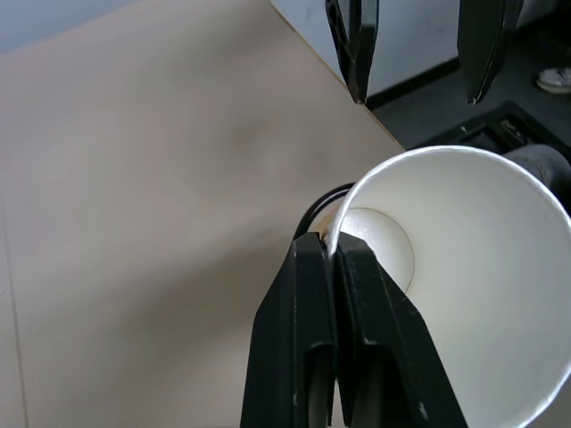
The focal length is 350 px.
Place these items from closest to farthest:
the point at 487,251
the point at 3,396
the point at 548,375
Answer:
the point at 548,375 < the point at 487,251 < the point at 3,396

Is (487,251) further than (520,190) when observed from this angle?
Yes

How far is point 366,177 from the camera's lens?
8.5 centimetres

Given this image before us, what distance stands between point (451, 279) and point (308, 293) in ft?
0.302

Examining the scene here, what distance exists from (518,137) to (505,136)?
3.9cm

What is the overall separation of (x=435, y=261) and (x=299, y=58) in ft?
1.135

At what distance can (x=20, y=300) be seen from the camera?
12.45 inches

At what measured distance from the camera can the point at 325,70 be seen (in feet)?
1.320

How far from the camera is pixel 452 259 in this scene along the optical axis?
0.438 feet

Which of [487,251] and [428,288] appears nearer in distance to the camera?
[487,251]

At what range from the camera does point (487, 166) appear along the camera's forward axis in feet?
0.291

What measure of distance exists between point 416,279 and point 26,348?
32.6 cm

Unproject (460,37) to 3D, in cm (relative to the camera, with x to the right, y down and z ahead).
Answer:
(7.5, -7.8, 15.0)

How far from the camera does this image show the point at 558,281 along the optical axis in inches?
3.58

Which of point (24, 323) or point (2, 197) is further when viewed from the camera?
point (2, 197)

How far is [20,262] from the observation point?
0.334m

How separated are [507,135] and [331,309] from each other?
1.303m

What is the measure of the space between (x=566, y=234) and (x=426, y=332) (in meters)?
0.054

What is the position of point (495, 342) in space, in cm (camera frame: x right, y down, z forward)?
(6.2, 3.8, 10.2)

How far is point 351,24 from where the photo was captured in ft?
0.425

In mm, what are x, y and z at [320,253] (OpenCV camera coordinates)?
(7, 8, 75)

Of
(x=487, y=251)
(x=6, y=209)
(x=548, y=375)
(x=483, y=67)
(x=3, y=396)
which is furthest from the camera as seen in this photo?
(x=6, y=209)

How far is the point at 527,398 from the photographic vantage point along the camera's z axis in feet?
0.271
